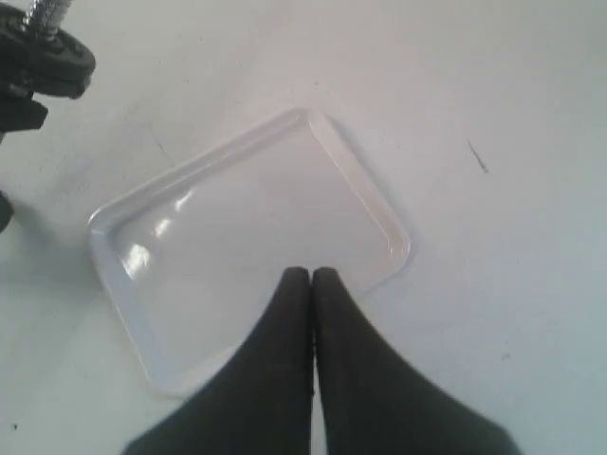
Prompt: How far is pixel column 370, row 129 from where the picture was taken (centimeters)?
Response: about 51.4 cm

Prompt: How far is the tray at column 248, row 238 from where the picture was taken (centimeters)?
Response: about 47.0 cm

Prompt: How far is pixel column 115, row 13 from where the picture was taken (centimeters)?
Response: about 58.9 cm

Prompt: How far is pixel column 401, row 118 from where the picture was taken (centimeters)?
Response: about 51.8 cm

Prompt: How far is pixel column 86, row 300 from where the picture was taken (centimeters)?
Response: about 45.2 cm

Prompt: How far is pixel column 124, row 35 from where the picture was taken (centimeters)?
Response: about 57.4 cm

